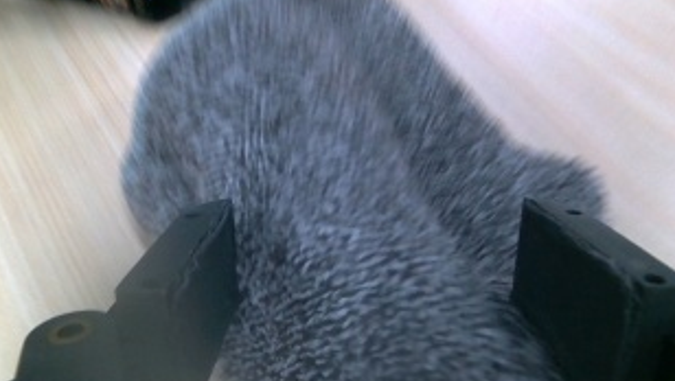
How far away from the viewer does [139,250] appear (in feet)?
0.47

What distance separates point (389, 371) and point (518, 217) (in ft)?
0.20

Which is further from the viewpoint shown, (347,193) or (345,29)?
(345,29)

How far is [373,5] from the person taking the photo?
19.0 centimetres

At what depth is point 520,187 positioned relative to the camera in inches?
5.78

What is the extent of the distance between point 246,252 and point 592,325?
8.4 centimetres

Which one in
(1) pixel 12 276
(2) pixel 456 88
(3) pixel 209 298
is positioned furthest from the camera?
(2) pixel 456 88

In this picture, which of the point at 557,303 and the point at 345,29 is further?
the point at 345,29

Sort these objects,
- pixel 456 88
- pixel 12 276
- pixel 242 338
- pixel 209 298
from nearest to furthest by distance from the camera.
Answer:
pixel 209 298 → pixel 242 338 → pixel 12 276 → pixel 456 88

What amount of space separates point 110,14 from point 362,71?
10.2 centimetres

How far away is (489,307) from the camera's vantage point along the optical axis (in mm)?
113

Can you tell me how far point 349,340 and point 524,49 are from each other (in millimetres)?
136

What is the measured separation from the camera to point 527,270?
98mm

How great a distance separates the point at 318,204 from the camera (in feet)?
0.46

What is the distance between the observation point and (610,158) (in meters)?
0.16

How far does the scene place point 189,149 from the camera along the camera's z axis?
157mm

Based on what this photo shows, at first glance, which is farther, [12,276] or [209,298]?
[12,276]

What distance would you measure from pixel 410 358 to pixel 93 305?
3.67 inches

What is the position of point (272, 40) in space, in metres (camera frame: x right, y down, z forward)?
(-0.024, -0.056, 0.181)

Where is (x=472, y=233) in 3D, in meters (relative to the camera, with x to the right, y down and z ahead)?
(0.038, 0.012, 0.134)

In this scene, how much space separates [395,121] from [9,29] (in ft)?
0.50

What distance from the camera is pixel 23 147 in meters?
0.16

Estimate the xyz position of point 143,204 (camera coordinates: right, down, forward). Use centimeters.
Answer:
(-6.0, 0.4, 14.6)
